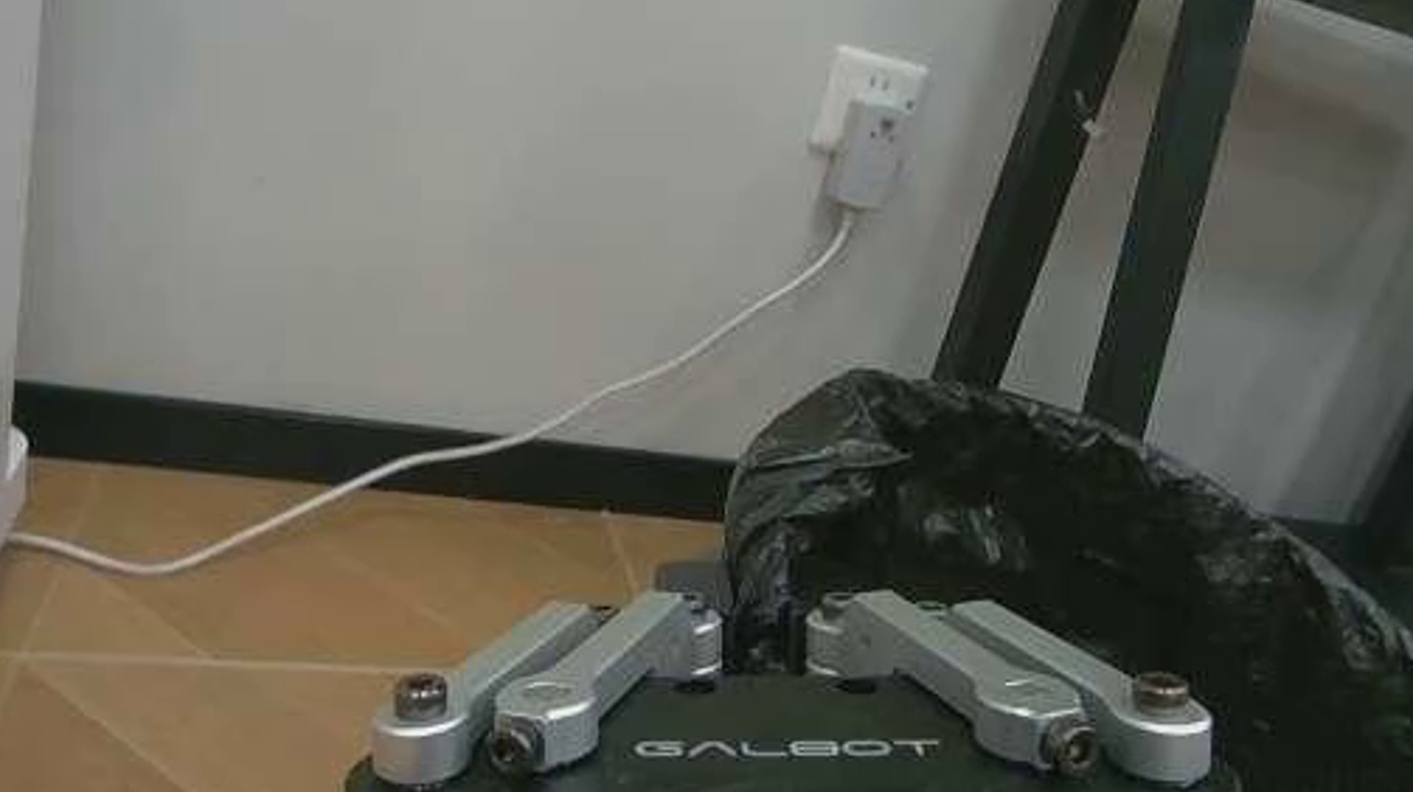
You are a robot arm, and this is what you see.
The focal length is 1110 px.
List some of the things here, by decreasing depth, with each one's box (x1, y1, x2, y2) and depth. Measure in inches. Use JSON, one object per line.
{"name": "white wall outlet", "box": [809, 45, 930, 154], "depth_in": 34.8}
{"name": "white power plug", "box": [823, 98, 913, 211], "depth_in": 34.8}

